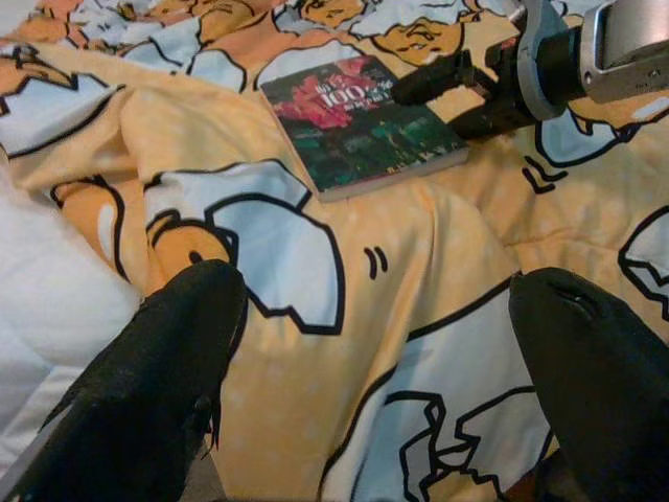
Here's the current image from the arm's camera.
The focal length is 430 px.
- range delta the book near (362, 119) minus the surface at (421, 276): 0.117 m
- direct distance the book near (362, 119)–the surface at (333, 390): 0.265 m
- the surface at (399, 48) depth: 0.523 m
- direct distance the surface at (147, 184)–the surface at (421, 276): 0.207 m
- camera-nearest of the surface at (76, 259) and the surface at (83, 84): the surface at (76, 259)
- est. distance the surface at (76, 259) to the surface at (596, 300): 0.383 m
